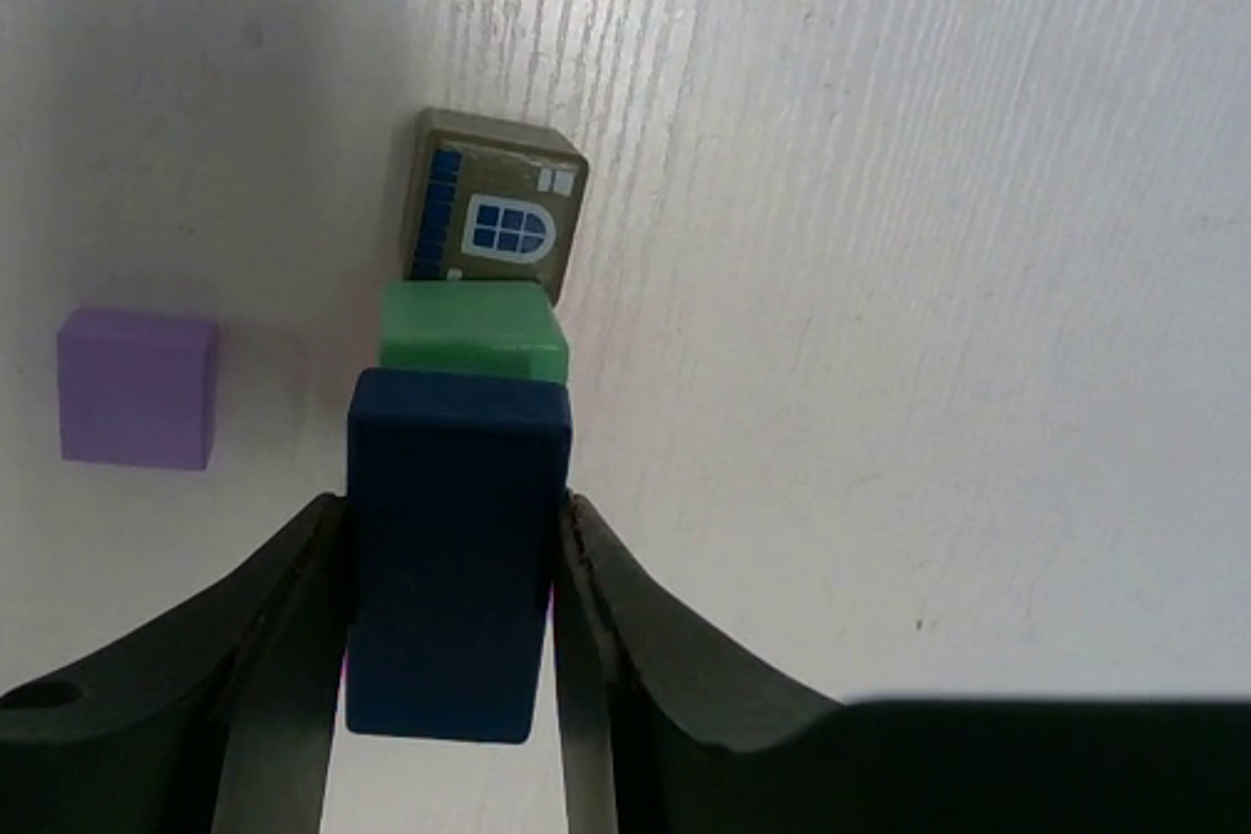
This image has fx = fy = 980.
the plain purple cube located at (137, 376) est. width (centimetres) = 3
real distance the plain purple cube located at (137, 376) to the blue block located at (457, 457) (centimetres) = 9
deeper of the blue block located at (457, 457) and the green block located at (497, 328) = green block
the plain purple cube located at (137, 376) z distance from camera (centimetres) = 20
